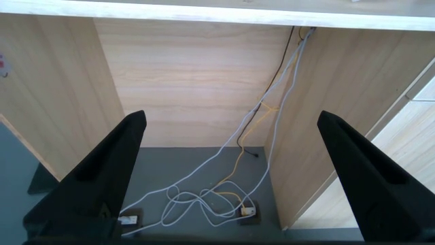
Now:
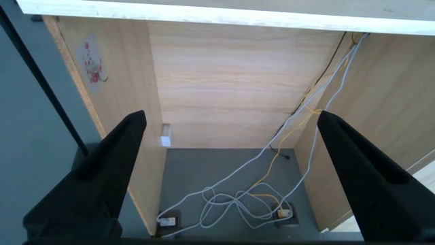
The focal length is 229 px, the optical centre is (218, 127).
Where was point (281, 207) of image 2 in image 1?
[242, 205]
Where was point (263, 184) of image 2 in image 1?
[228, 182]
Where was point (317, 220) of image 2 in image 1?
[279, 217]
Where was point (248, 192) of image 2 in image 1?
[212, 191]
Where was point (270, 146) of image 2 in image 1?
[238, 144]
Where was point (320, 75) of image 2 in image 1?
[276, 72]
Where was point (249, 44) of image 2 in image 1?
[198, 41]
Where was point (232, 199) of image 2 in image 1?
[195, 197]
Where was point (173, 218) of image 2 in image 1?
[135, 217]
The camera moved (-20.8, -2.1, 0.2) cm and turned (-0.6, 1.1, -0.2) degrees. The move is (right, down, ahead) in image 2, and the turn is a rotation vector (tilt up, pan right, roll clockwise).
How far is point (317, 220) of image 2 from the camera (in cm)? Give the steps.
Match in image 1: (279, 217)
Lens distortion: small
With the camera's turn undone = (279, 217) rotated by (0.6, -1.1, 0.2) degrees = (274, 214)
Disparity in x = 274 - 317 = -43 px
Pixels from centre = 274 - 218 = 56 px
Depth = (focal length × move right - pixels from centre × move ahead) / disparity = (229 × (-20.8) - 56 × 0.2) / (-43) = (-4763.2 - 11.2) / (-43) = -4774.4 / (-43) = 111.0 cm
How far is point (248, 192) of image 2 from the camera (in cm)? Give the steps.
Match in image 1: (212, 191)
Lens distortion: small
With the camera's turn undone = (212, 191) rotated by (0.6, -1.1, 0.2) degrees = (207, 188)
Disparity in x = 207 - 248 = -41 px
Pixels from centre = 207 - 218 = -11 px
Depth = (focal length × move right - pixels from centre × move ahead) / disparity = (229 × (-20.8) - (-11) × 0.2) / (-41) = (-4763.2 - (-2.2)) / (-41) = -4761 / (-41) = 116.1 cm
